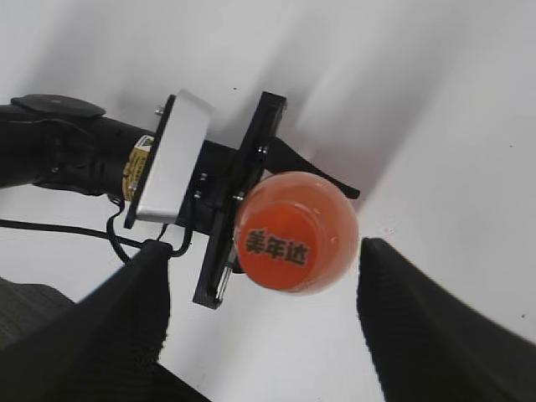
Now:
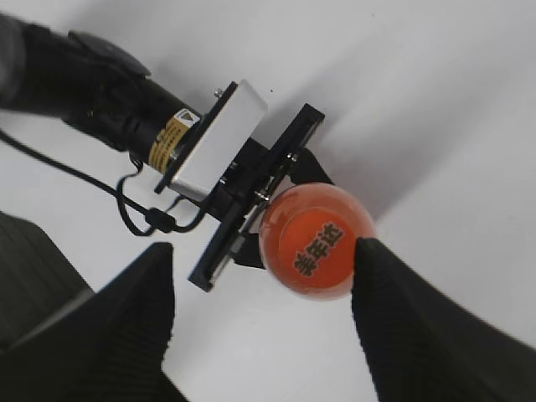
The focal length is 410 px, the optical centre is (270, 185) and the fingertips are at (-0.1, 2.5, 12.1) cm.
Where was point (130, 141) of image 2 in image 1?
[101, 183]
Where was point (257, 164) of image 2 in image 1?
[228, 168]
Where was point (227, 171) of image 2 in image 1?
[197, 184]
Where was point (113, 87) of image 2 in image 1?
[69, 137]
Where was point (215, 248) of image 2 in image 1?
[211, 262]
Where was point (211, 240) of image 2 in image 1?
[205, 256]
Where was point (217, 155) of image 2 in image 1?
[175, 173]
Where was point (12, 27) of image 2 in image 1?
out of view
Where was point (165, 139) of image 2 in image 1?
[132, 171]
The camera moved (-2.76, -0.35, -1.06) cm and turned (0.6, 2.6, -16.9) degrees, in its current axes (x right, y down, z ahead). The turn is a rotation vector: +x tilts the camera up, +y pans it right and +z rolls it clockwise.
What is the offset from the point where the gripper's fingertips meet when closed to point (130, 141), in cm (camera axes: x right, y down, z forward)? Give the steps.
Match in image 1: (101, 183)
Lens distortion: small
Without the rotation = (101, 183) rotated by (-0.6, -2.6, 16.9) degrees = (87, 134)
Disparity in x = 87 − 130 = -43 px
Pixels from centre = 87 − 270 = -183 px
Depth = (focal length × move right − pixels from centre × move ahead) ÷ disparity = (410 × (-2.76) − (-183) × (-1.06)) ÷ (-43) = (-1131.6 − 193.98) ÷ (-43) = -1325.58 ÷ (-43) = 30.8 cm
Right of the camera = (x − centre x) × depth ÷ focal length = (130 − 270) × 30.8 ÷ 410 = -10.5 cm
Down from the camera = (y − centre y) × depth ÷ focal length = (141 − 185) × 30.8 ÷ 410 = -3.3 cm
Offset = (right, down, depth) − fingertips = (-10.5, -3.3, 30.8) − (-0.1, 2.5, 12.1) = (-10.4, -5.8, 18.7) cm
Would closing now pinch that exact spot? no
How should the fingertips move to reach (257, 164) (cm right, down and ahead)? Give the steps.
Match in image 1: (228, 168)
Lens distortion: small
Without the rotation = (228, 168) rotated by (-0.6, -2.6, 16.9) degrees = (216, 158)
Disparity in x = 216 − 257 = -41 px
Pixels from centre = 216 − 270 = -54 px
Depth = (focal length × move right − pixels from centre × move ahead) ÷ disparity = (410 × (-2.76) − (-54) × (-1.06)) ÷ (-41) = (-1131.6 − 57.24) ÷ (-41) = -1188.84 ÷ (-41) = 29.0 cm
Right of the camera = (x − centre x) × depth ÷ focal length = (257 − 270) × 29.0 ÷ 410 = -0.9 cm
Down from the camera = (y − centre y) × depth ÷ focal length = (164 − 185) × 29.0 ÷ 410 = -1.5 cm
Offset = (right, down, depth) − fingertips = (-0.9, -1.5, 29.0) − (-0.1, 2.5, 12.1) = (-0.8, -4.0, 16.9) cm
Would closing now pinch that exact spot? no
